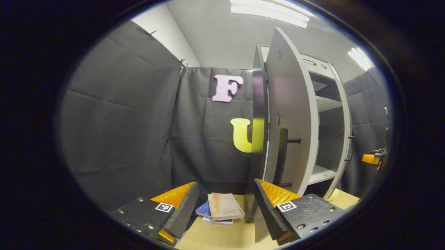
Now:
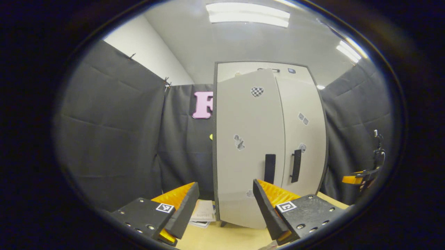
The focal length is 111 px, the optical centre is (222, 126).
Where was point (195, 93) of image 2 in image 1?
[215, 75]
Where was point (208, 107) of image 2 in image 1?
[229, 90]
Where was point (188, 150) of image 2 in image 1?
[207, 136]
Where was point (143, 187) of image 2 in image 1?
[151, 179]
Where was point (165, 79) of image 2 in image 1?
[181, 60]
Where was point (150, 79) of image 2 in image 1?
[166, 57]
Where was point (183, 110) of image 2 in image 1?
[201, 91]
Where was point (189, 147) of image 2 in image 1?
[207, 133]
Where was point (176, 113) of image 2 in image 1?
[194, 95]
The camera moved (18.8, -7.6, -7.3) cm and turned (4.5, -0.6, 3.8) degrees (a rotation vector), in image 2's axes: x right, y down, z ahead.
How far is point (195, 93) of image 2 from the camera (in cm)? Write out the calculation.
Match in image 1: (215, 75)
Lens distortion: too large to triangulate
Estimated depth ~ 107.9 cm
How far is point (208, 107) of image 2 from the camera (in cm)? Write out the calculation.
Match in image 1: (229, 90)
Lens distortion: too large to triangulate
Estimated depth ~ 103.8 cm
